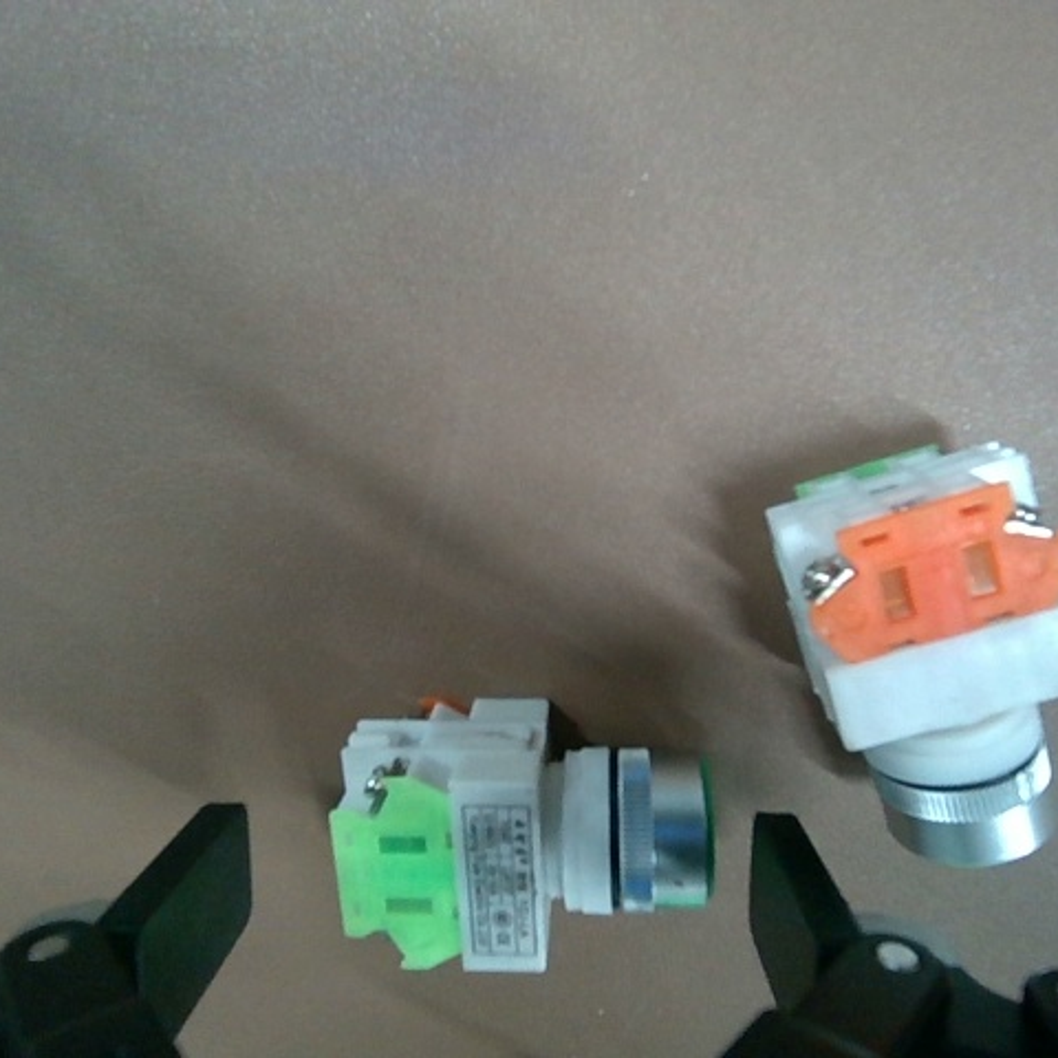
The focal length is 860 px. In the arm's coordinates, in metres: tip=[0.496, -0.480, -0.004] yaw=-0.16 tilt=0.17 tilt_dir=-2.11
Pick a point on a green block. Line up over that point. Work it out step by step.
Green block: at (419, 869)
Where the gripper would land: (502, 861)
Error right in the image ≈ -0.010 m
Error up in the image ≈ 0.014 m
Image right, in the arm's axes = (cos(yaw), sin(yaw)) = (cos(-0.16), sin(-0.16)) = (0.987, -0.159)
Image up, in the arm's axes = (-sin(yaw), cos(yaw)) = (0.159, 0.987)
Move = error right * image right + error up * image up = -0.010 * (0.987, -0.159) + 0.014 * (0.159, 0.987) = (-0.008, 0.015) m
New position = tip + move = (0.496, -0.480) + (-0.008, 0.015) = (0.488, -0.465) m
Distance to move = sqrt((-0.008)^2 + 0.015^2) = 0.017 m
Lined up before the move (within 0.02 m)? 0.017 < 0.02, so yes
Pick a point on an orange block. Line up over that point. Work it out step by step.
Orange block: at (933, 629)
Where the gripper would land: (502, 861)
Error right in the image ≈ 0.066 m
Error up in the image ≈ 0.056 m
Image right, in the arm's axes = (cos(yaw), sin(yaw)) = (cos(-0.16), sin(-0.16)) = (0.987, -0.159)
Image up, in the arm's axes = (-sin(yaw), cos(yaw)) = (0.159, 0.987)
Move = error right * image right + error up * image up = 0.066 * (0.987, -0.159) + 0.056 * (0.159, 0.987) = (0.074, 0.045) m
New position = tip + move = (0.496, -0.480) + (0.074, 0.045) = (0.570, -0.435) m
Distance to move = sqrt(0.074^2 + 0.045^2) = 0.087 m
Lined up before the move (within 0.02 m)? 0.087 >= 0.02, so no
